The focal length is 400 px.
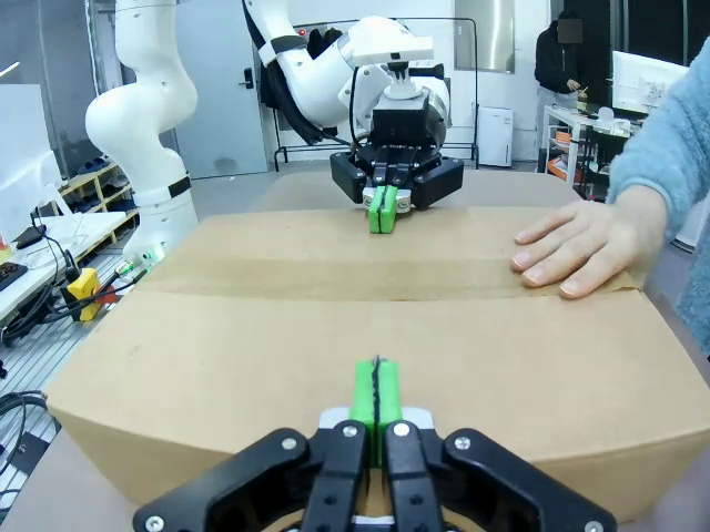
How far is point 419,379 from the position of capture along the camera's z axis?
169 mm

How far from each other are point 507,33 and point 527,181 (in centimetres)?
322.8

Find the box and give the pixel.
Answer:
(276, 333)

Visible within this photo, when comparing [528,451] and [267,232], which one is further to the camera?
[267,232]

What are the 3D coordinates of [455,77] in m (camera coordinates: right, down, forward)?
(0.922, -1.852, 3.281)

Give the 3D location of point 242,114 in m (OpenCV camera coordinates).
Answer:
(-1.075, -1.533, 3.437)

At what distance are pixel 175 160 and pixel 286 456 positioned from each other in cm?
69.0

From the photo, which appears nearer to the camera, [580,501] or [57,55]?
[580,501]

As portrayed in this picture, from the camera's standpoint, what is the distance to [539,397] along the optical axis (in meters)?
0.150

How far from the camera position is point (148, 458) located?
149 millimetres

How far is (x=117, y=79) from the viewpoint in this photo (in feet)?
9.171

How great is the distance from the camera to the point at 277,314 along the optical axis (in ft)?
0.725

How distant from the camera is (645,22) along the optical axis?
2.354m

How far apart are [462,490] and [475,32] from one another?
3.853 m

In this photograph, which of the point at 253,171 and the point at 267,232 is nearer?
the point at 267,232

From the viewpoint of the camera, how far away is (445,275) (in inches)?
9.69

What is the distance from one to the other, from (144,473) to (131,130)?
56.2cm

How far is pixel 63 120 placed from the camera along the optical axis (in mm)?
2405
